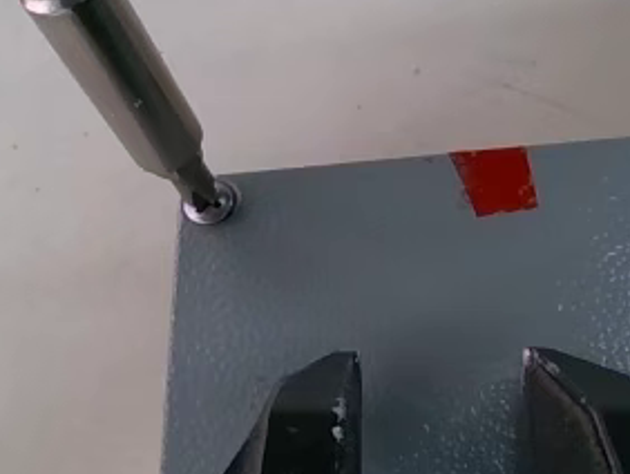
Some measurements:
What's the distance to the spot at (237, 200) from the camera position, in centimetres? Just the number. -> 12
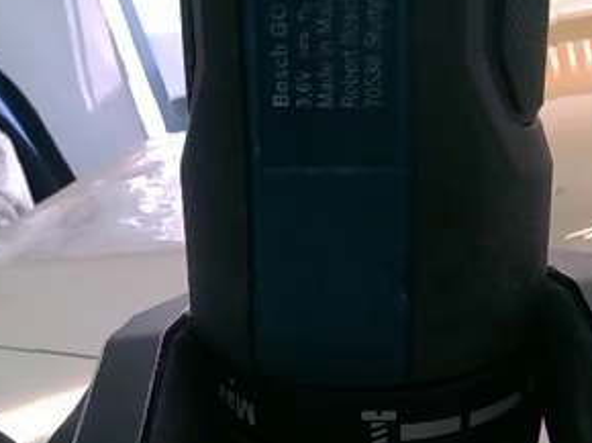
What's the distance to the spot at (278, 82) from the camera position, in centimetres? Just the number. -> 7
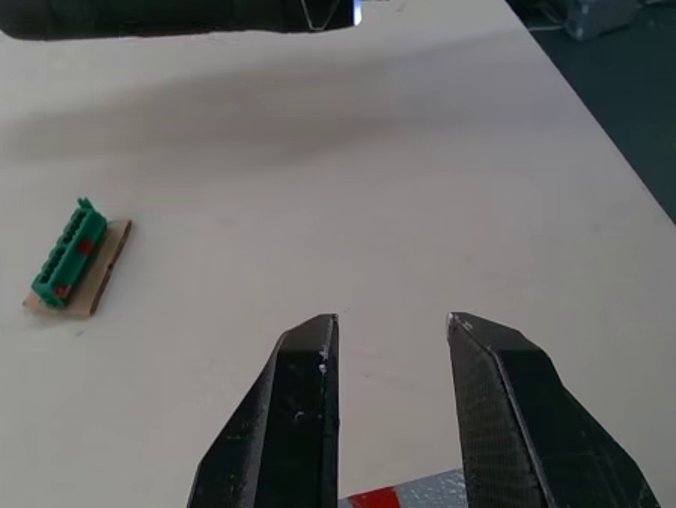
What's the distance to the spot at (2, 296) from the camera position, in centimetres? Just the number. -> 25
